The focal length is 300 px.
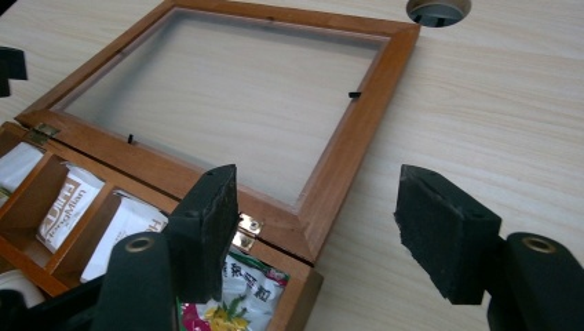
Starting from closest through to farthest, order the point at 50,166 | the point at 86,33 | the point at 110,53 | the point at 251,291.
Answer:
the point at 251,291, the point at 50,166, the point at 110,53, the point at 86,33

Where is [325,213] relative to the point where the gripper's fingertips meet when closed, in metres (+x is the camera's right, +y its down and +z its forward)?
(0.008, 0.017, 0.035)

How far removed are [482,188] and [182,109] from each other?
235 millimetres

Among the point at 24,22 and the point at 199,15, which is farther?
the point at 24,22

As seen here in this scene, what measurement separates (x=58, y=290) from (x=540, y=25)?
13.95 inches

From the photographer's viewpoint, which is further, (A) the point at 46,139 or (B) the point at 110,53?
(B) the point at 110,53

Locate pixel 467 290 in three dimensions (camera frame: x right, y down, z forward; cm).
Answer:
(4.2, 3.0, 7.1)

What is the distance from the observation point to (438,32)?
0.238m

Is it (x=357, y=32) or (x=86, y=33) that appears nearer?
(x=357, y=32)

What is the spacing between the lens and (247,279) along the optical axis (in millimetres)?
141

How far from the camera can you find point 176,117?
0.258 meters

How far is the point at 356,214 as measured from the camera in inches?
7.48

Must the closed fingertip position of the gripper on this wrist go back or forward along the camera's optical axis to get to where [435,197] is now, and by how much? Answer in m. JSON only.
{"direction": "back", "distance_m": 0.035}

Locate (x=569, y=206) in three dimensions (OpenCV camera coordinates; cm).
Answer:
(15.5, 2.3, 16.6)

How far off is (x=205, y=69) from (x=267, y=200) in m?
0.174

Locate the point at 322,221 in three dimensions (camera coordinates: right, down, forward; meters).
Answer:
(0.015, 0.027, 0.145)

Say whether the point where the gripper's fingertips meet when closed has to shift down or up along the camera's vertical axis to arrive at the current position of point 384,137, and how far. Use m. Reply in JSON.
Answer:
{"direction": "up", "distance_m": 0.026}

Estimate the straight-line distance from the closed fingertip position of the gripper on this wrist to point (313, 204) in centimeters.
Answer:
4.1

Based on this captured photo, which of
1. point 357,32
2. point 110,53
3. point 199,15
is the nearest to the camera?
point 357,32

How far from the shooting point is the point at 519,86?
0.666ft

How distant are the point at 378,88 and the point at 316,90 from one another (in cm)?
6.0

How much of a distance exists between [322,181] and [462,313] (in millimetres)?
101

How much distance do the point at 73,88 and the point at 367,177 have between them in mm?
246

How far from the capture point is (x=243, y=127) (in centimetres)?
23.8

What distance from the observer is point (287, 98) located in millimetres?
242

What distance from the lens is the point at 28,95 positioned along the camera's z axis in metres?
0.319

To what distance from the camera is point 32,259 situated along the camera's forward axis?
0.543ft
